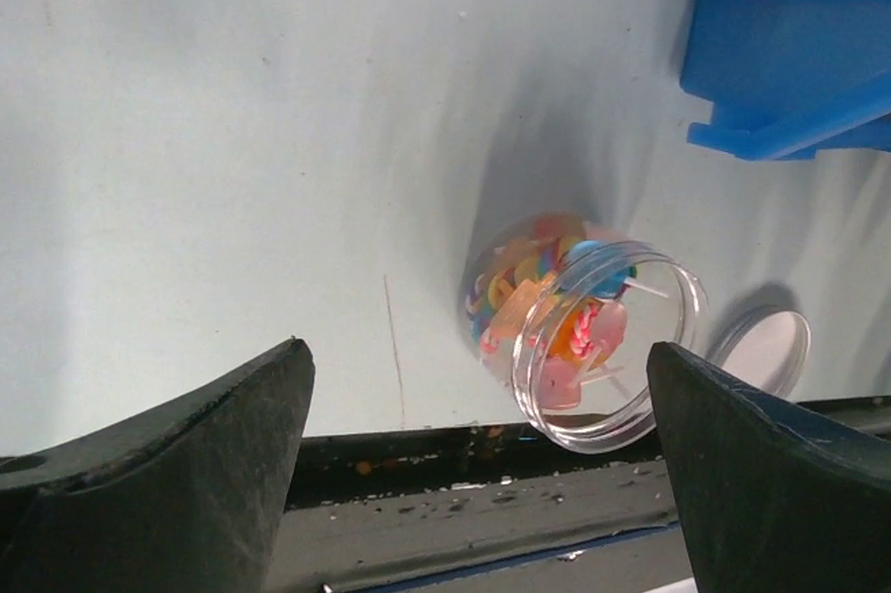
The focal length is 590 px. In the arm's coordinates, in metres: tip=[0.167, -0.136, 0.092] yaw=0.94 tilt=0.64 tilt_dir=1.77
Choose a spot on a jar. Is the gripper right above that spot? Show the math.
Jar: pixel (578, 294)
Spot straight below the gripper: (371, 245)
Offset right in the picture ≈ 0.054 m
Offset up in the picture ≈ -0.006 m
Picture right, in the arm's axes = (cos(yaw), sin(yaw)) = (cos(0.94), sin(0.94)) = (0.590, 0.808)
Picture up, in the arm's axes = (-sin(yaw), cos(yaw)) = (-0.808, 0.590)
Move = offset right · picture right + offset up · picture up = 0.054 · (0.590, 0.808) + (-0.006) · (-0.808, 0.590) = (0.037, 0.040) m
Goal = tip + move = (0.167, -0.136) + (0.037, 0.040) = (0.204, -0.096) m
Length of the move = √(0.037² + 0.040²) = 0.054 m
Lined up (within 0.02 m)? 0.054 ≥ 0.02, so no
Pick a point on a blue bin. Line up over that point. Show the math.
Blue bin: pixel (830, 40)
Spot straight below the gripper: (371, 245)
Offset right in the picture ≈ 0.136 m
Offset up in the picture ≈ 0.073 m
Picture right, in the arm's axes = (cos(yaw), sin(yaw)) = (cos(0.94), sin(0.94)) = (0.590, 0.808)
Picture up, in the arm's axes = (-sin(yaw), cos(yaw)) = (-0.808, 0.590)
Move = offset right · picture right + offset up · picture up = 0.136 · (0.590, 0.808) + 0.073 · (-0.808, 0.590) = (0.021, 0.153) m
Goal = tip + move = (0.167, -0.136) + (0.021, 0.153) = (0.188, 0.017) m
Length of the move = √(0.021² + 0.153²) = 0.154 m
Lined up before moving (within 0.02 m)? 0.154 ≥ 0.02, so no
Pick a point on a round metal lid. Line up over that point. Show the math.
Round metal lid: pixel (758, 352)
Spot straight below the gripper: (371, 245)
Offset right in the picture ≈ 0.243 m
Offset up in the picture ≈ -0.114 m
Picture right, in the arm's axes = (cos(yaw), sin(yaw)) = (cos(0.94), sin(0.94)) = (0.590, 0.808)
Picture up, in the arm's axes = (-sin(yaw), cos(yaw)) = (-0.808, 0.590)
Move = offset right · picture right + offset up · picture up = 0.243 · (0.590, 0.808) + (-0.114) · (-0.808, 0.590) = (0.235, 0.129) m
Goal = tip + move = (0.167, -0.136) + (0.235, 0.129) = (0.402, -0.007) m
Length of the move = √(0.235² + 0.129²) = 0.268 m
Lined up before moving (within 0.02 m)? 0.268 ≥ 0.02, so no
